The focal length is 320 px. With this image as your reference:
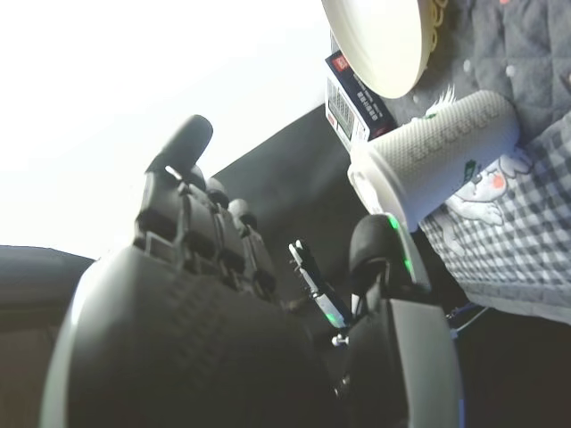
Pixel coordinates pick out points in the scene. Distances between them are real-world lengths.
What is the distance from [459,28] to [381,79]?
0.439ft

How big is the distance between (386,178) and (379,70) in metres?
0.218

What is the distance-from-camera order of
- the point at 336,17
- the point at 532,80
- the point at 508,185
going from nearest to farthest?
the point at 532,80
the point at 508,185
the point at 336,17

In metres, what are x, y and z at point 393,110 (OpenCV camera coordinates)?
(0.134, -0.178, 0.409)

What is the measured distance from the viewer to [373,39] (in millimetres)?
342

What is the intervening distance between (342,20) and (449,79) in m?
0.183

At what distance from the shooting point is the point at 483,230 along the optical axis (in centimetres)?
34.6

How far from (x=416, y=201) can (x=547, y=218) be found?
121 mm

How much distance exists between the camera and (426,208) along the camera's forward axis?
208mm

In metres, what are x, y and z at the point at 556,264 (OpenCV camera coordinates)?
(0.222, 0.018, 0.250)

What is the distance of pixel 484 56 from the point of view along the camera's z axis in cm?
20.7

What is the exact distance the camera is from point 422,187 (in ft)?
0.660

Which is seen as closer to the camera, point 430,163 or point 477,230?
point 430,163

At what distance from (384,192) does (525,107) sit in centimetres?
11.1

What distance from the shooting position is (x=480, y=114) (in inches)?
8.07

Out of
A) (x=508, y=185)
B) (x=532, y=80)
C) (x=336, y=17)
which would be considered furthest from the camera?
(x=336, y=17)

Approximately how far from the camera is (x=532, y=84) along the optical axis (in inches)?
7.34

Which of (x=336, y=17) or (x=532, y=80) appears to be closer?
(x=532, y=80)

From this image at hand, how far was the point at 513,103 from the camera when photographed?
20.6 centimetres

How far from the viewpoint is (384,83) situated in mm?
336

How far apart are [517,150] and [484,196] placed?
86mm

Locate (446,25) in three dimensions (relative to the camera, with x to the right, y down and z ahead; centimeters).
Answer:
(11.5, -16.3, 22.2)
